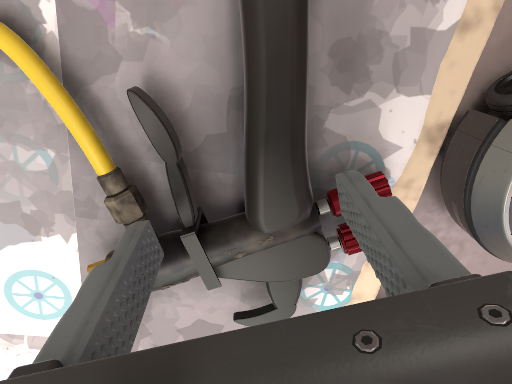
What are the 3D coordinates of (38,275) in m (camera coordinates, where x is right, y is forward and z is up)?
(-0.138, 0.214, -0.053)

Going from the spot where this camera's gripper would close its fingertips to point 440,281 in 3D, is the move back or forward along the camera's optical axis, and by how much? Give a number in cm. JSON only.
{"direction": "back", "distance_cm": 7.5}

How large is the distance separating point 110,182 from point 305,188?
97mm

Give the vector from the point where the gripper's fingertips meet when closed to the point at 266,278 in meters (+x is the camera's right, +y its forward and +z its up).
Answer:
(0.010, 0.037, -0.038)

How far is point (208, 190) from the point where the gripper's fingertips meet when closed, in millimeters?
49

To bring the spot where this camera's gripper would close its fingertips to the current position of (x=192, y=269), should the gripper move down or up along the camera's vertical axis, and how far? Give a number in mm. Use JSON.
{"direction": "down", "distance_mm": 31}

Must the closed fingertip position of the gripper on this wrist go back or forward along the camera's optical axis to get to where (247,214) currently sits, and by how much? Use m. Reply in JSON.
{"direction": "forward", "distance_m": 0.025}

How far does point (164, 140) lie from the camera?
6.26 inches

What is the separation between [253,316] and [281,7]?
0.17 meters

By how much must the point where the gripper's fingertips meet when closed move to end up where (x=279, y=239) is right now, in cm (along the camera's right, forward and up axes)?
(1.7, 2.5, -1.4)

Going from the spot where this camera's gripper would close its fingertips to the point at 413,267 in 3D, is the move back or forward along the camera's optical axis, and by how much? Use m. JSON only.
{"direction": "back", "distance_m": 0.067}

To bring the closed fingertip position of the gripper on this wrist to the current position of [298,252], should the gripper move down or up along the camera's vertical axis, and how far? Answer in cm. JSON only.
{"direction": "down", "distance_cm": 2.2}

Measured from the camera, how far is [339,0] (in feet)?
0.51

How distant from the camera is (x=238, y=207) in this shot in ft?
0.66

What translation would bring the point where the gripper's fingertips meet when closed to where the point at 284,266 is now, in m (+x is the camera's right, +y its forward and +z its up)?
(0.020, 0.034, -0.031)

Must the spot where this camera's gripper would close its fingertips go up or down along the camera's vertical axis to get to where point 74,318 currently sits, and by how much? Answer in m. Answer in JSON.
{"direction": "down", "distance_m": 0.027}

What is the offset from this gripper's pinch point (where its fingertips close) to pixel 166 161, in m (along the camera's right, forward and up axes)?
(-0.039, 0.011, 0.025)

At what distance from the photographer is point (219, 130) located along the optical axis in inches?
7.06

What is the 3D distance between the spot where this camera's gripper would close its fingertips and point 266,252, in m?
0.04
